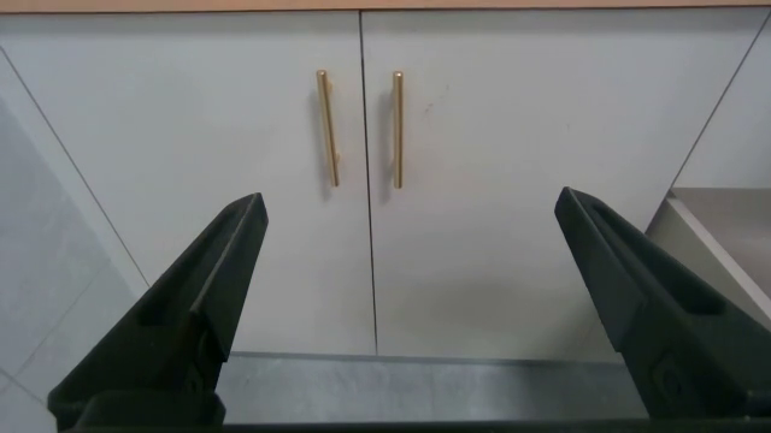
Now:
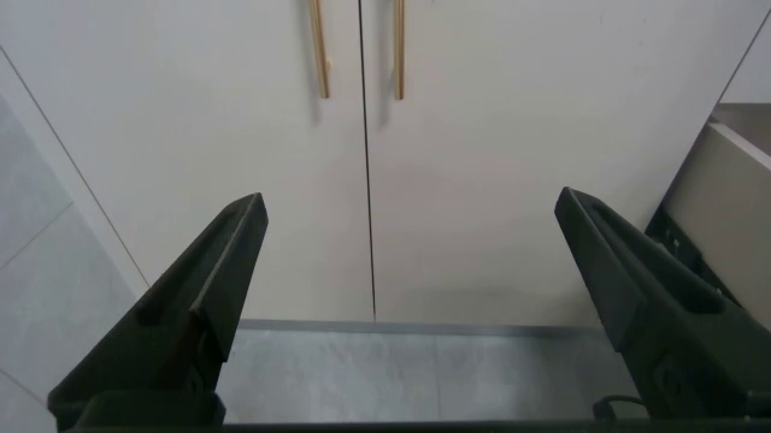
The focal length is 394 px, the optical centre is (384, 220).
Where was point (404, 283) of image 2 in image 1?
[403, 323]
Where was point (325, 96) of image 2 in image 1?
[335, 184]
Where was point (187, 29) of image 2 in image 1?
[217, 129]
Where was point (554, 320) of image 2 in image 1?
[541, 354]
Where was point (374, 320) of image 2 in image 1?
[375, 353]
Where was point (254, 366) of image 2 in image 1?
[267, 392]
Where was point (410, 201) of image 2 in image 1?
[408, 259]
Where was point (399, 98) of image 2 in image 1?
[398, 186]
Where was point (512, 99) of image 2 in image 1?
[498, 181]
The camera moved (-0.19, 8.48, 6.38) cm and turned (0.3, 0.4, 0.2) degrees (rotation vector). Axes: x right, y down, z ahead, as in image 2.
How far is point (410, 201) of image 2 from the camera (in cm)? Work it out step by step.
In image 1: (408, 259)
Lens distortion: small
Corrected for the turn = (408, 259) rotated by (-0.3, -0.4, -0.2) degrees = (405, 261)
Shift in y = 261 - 201 = 60 px
Pixels from centre = 261 - 220 = 41 px
Depth = (focal length × move down - pixels from centre × move ahead) / shift = (394 × 8.48 - 41 × 6.38) / 60 = (3341.12 - 261.58) / 60 = 3079.54 / 60 = 51.3 cm
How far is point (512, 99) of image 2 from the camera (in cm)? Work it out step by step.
In image 1: (498, 181)
Lens distortion: small
Corrected for the turn = (498, 181) rotated by (-0.3, -0.4, -0.2) degrees = (495, 183)
Shift in y = 183 - 99 = 84 px
Pixels from centre = 183 - 220 = -37 px
Depth = (focal length × move down - pixels from centre × move ahead) / shift = (394 × 8.48 - (-37) × 6.38) / 84 = (3341.12 - (-236.06)) / 84 = 3577.18 / 84 = 42.6 cm
